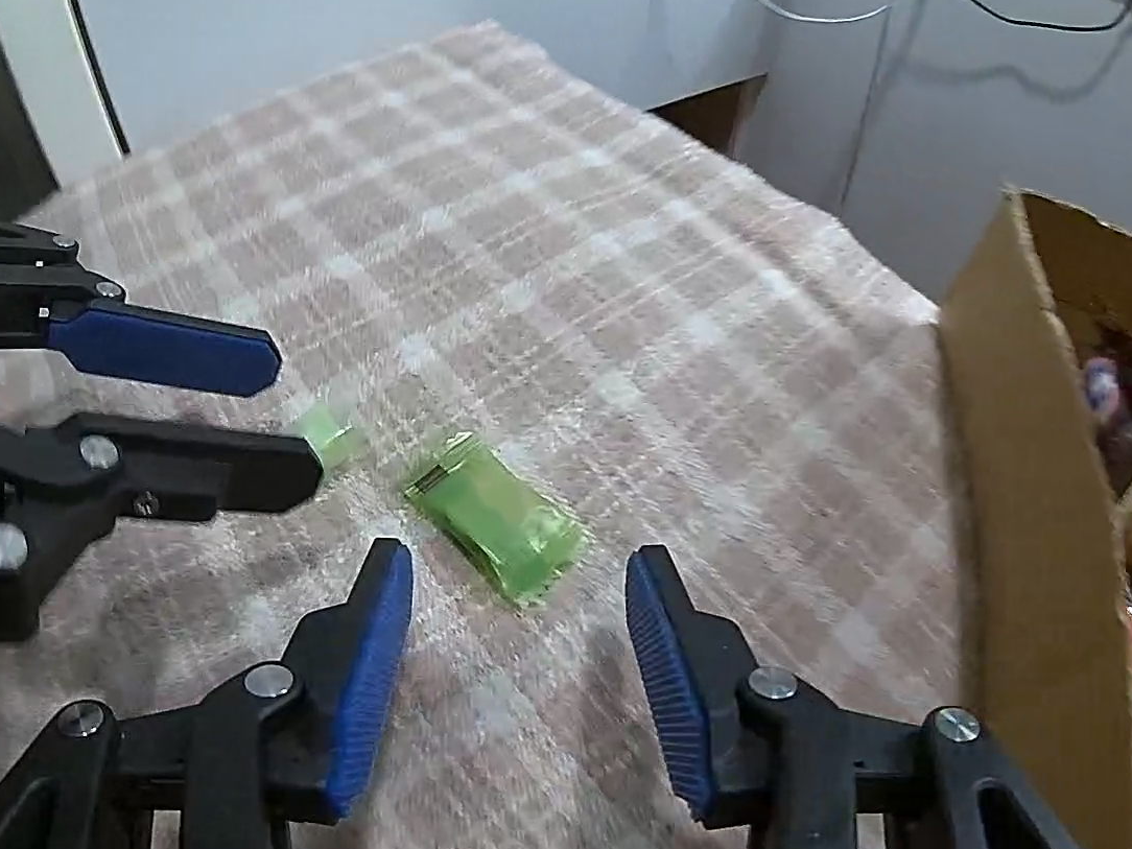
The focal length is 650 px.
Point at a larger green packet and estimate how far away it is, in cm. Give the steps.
Location: (498, 516)
Edge pixels: (460, 549), (528, 482)
Span in the image = sqrt((528 - 460)^2 + (549 - 482)^2) = 95 px
Physical span: about 2.4 cm
Distance = focal length * physical span / span in the image = 650 * 2.4 / 95 = 16.4 cm
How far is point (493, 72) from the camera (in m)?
0.306
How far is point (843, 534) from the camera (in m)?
0.156
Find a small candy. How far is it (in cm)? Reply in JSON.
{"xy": [331, 438], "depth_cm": 16.5}
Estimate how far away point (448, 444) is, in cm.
17.5
